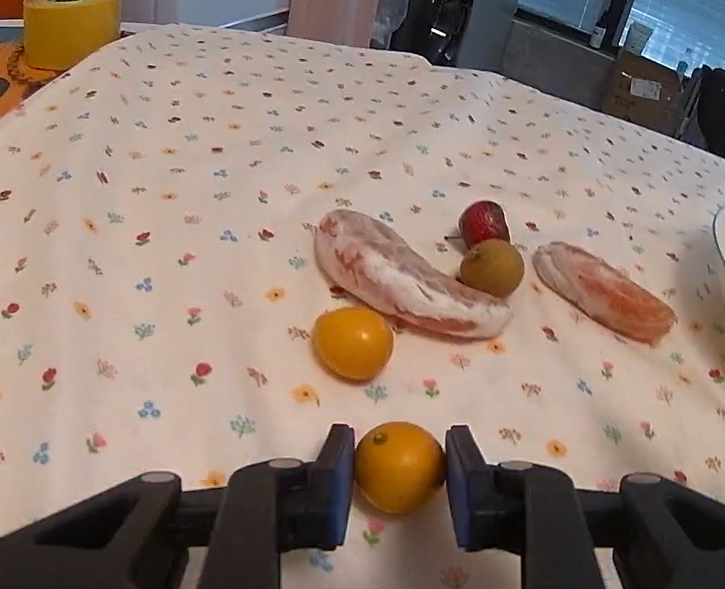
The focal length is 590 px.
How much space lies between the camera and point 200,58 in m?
0.41

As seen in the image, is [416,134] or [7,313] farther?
[416,134]

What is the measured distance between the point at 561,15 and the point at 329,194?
9.050 feet

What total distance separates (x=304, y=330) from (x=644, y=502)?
0.15 metres

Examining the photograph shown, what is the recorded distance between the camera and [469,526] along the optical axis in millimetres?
101

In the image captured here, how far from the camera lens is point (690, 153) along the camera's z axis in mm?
473

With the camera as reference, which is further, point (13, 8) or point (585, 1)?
point (585, 1)

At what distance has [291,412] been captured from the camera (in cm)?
18.5

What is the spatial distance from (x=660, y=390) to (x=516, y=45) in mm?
2752

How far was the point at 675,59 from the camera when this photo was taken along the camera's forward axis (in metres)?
2.34

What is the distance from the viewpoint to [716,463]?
0.19 m

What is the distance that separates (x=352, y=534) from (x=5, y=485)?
0.10 meters

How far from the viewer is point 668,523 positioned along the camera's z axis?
74 millimetres

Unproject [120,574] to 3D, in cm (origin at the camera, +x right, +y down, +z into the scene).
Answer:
(-3.1, 3.5, 6.4)

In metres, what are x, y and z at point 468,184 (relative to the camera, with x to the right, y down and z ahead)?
(0.059, -0.062, 0.324)

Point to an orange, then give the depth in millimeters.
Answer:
(398,467), 137 millimeters

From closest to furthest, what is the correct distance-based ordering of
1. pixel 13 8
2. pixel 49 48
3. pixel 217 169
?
1. pixel 217 169
2. pixel 49 48
3. pixel 13 8

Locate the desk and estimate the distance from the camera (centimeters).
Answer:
(95, 248), 22.0 centimeters

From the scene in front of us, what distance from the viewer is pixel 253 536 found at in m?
0.08
